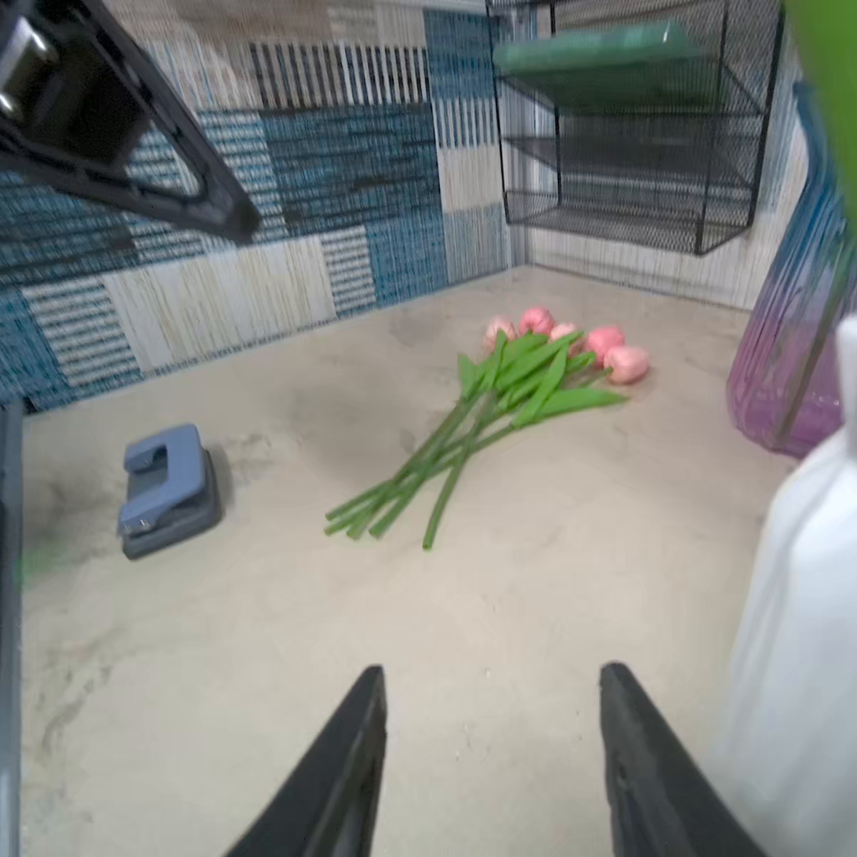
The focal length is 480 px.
Prompt: right shift needed to reach the blue hole punch at column 168, row 490? Return JSON.
Response: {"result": false}

